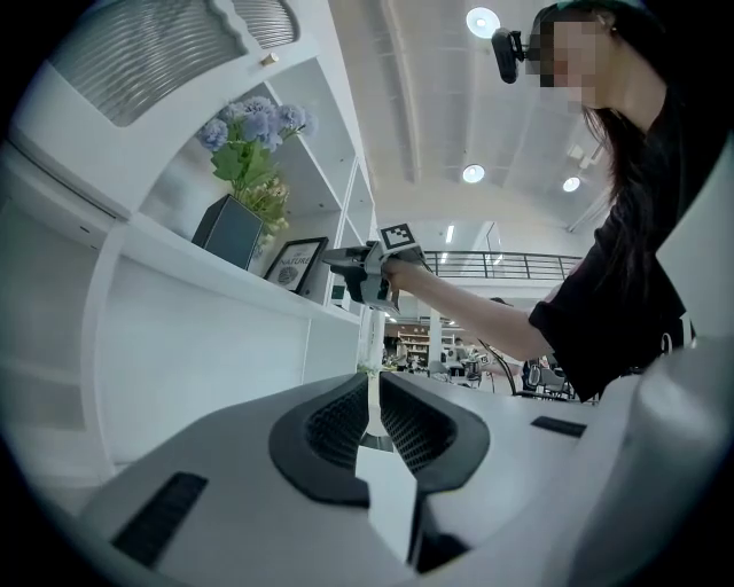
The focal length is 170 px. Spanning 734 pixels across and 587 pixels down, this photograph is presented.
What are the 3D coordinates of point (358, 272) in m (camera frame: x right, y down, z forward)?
(-0.022, -0.036, 0.331)

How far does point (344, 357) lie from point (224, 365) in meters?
0.436

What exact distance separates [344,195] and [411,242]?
1.234ft

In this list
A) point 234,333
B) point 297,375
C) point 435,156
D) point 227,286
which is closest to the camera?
point 227,286

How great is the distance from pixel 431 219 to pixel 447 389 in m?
6.037

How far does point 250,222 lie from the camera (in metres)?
0.263

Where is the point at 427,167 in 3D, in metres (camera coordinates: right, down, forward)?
(1.746, -3.758, 4.499)

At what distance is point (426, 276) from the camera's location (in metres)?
0.303

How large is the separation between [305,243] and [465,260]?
17.508 ft

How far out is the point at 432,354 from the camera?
3717 mm

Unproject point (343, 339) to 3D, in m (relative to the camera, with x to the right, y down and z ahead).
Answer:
(-0.111, 0.206, 0.705)

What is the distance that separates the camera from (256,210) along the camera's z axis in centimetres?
32.8

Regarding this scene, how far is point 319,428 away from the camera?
2.45 inches

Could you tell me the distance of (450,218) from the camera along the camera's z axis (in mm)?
4982

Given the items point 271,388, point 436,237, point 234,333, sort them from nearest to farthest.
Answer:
point 234,333, point 271,388, point 436,237

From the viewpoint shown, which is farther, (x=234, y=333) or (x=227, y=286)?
(x=234, y=333)

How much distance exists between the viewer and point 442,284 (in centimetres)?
29.9

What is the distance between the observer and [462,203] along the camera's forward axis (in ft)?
15.878

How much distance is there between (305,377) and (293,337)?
20.4 centimetres

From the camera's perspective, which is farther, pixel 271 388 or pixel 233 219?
pixel 271 388

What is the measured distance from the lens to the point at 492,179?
411.1cm

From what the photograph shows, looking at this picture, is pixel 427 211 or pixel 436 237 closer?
pixel 427 211

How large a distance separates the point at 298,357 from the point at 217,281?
52.3 cm
